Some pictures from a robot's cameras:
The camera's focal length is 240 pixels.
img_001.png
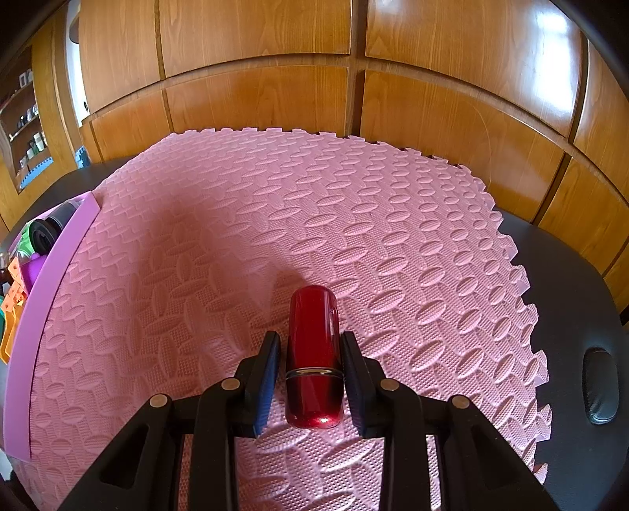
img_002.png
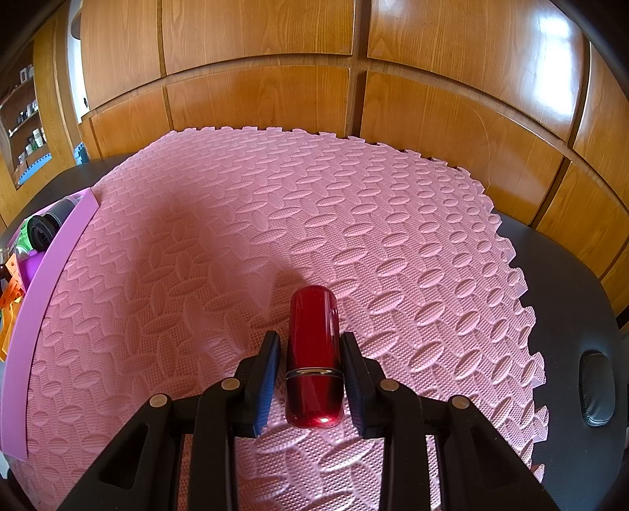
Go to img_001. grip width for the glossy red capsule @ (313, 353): 24 mm
